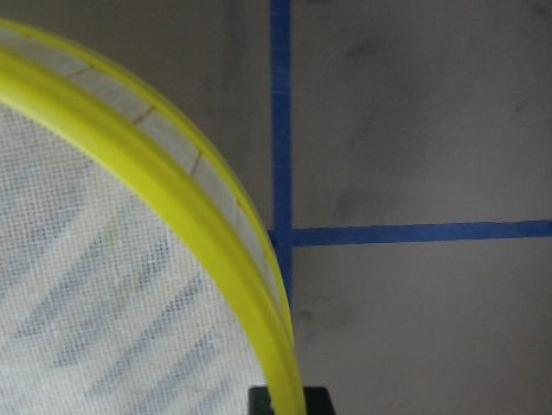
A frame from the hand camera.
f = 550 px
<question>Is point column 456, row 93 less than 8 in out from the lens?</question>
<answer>no</answer>
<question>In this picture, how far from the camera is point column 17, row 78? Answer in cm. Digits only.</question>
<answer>9.1</answer>
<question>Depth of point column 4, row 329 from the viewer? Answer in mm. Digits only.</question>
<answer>152</answer>
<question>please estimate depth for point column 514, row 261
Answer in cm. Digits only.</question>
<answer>31.5</answer>
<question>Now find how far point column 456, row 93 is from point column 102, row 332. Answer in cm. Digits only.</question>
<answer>21.5</answer>
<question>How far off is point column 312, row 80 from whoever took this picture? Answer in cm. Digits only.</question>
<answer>27.3</answer>
